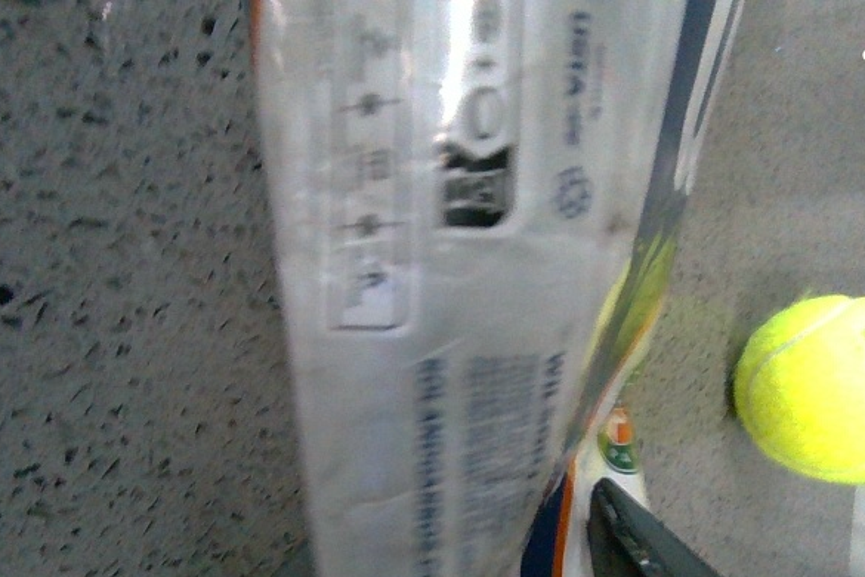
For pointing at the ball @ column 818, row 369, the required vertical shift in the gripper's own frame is down.
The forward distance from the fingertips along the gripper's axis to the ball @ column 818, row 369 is 3 in.
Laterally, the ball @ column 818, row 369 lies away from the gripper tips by 5 in right.
